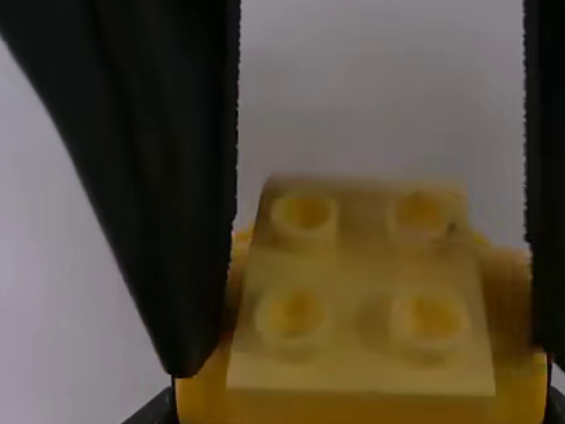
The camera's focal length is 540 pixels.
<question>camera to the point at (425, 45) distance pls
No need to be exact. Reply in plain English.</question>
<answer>The depth is 17 cm.</answer>
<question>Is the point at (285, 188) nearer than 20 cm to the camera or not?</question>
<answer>yes</answer>
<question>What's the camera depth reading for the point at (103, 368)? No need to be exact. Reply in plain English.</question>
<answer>It's 11 cm away.</answer>
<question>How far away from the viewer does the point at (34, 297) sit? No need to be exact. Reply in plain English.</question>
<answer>Maybe 13 cm.</answer>
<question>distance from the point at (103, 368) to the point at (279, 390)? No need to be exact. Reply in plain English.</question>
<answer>Estimated: 6 cm.</answer>
